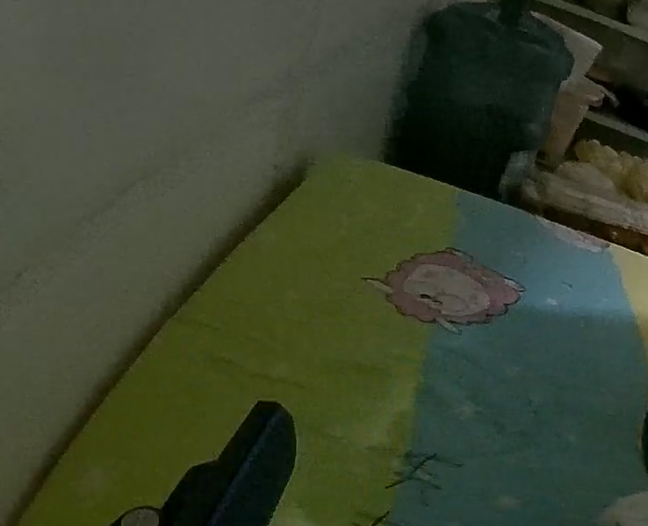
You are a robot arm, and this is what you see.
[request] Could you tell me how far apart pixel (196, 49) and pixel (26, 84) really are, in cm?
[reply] 9.8 cm
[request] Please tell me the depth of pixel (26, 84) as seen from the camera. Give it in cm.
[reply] 13.0 cm
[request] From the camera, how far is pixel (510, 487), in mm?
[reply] 198 mm
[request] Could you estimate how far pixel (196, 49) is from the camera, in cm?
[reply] 21.4 cm
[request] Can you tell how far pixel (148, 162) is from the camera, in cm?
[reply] 21.1 cm
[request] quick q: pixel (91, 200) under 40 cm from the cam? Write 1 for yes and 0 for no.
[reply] 1
